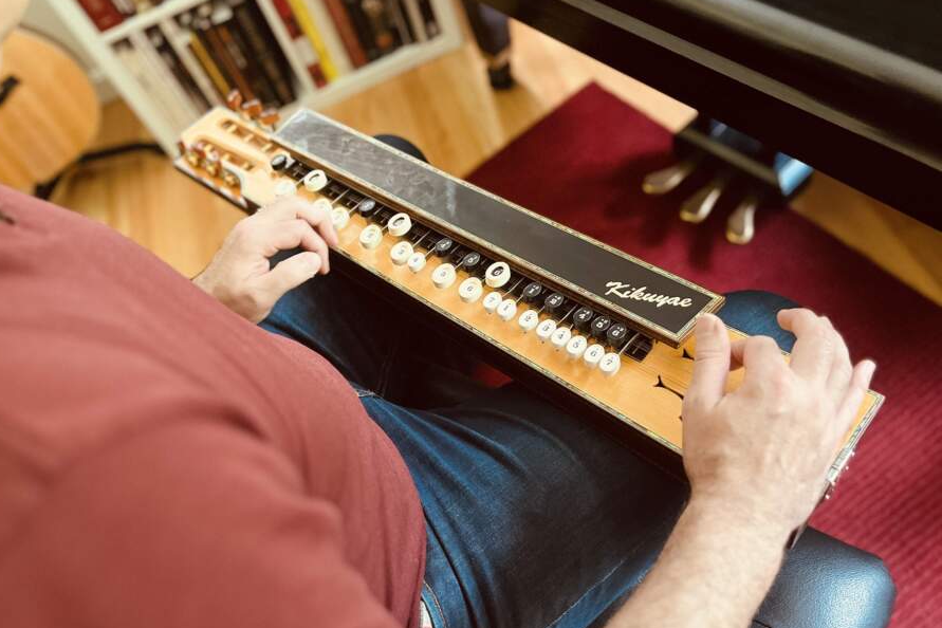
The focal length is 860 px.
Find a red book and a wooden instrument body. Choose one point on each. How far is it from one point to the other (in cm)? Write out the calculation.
Red book: pixel (295, 31), depth: about 167.4 cm
Wooden instrument body: pixel (503, 342), depth: about 76.7 cm
Gap across the image: about 63.8 cm
Depth gap = 167.4 - 76.7 = 90.7 cm
Straight-line distance = sqrt(gap across the image^2 + depth gap^2) = sqrt(63.8^2 + 90.7^2) = 110.9 cm
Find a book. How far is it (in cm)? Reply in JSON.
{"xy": [306, 20], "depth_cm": 165.7}
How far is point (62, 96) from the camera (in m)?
1.700
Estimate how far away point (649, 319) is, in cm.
70.3
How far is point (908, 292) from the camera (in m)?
1.151
